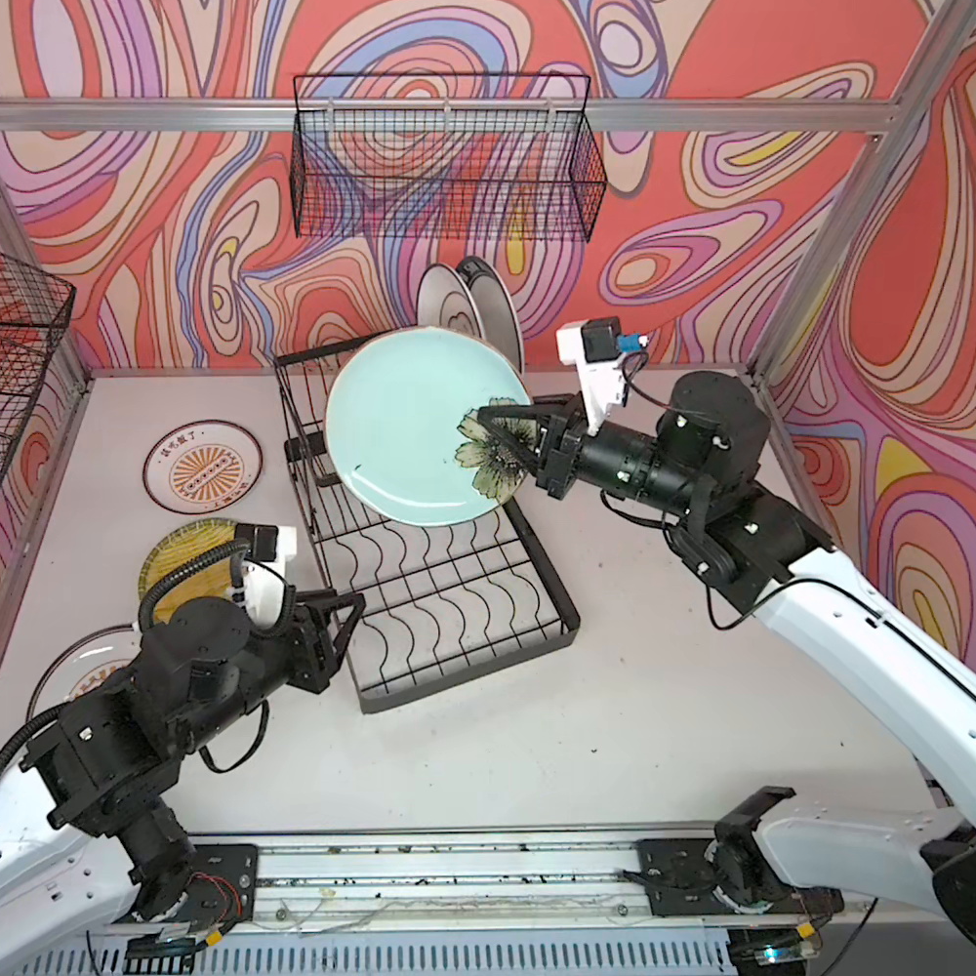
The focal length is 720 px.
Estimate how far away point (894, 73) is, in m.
0.884
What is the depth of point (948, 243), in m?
0.854
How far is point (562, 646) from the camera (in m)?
0.901
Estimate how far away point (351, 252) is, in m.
1.098
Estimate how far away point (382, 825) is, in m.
0.799
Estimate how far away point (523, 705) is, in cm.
87.5
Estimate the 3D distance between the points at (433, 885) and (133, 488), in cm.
68.0
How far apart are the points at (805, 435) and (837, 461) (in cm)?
9.9
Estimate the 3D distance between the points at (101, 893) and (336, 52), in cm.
92.1
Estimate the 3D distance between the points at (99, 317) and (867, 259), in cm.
117.2
